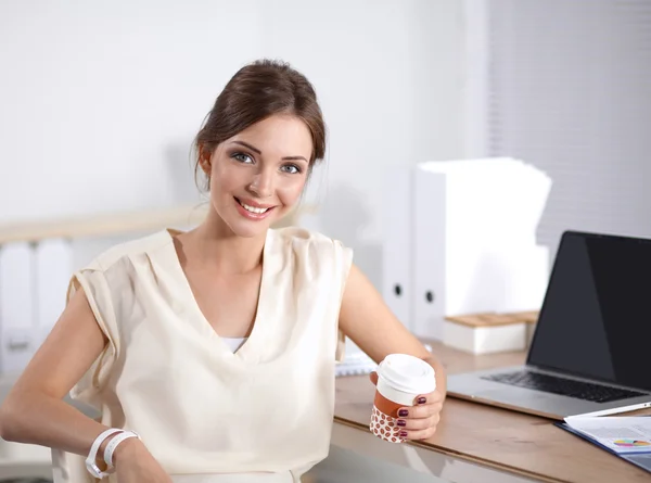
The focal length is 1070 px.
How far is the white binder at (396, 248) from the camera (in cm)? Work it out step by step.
Edge pixels: (402, 166), (401, 321)
Physical span ~ 36.2 cm
Apparent span = sqrt((402 - 401)**2 + (321 - 166)**2) = 155 px
Distance = focal length * physical span / apparent span = 1070 * 36.2 / 155 = 249.9 cm
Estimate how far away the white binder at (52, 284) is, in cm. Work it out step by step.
Edge pixels: (42, 241), (41, 341)
Physical span ~ 25.7 cm
Apparent span = sqrt((42 - 41)**2 + (341 - 241)**2) = 100 px
Distance = focal length * physical span / apparent span = 1070 * 25.7 / 100 = 275.0 cm
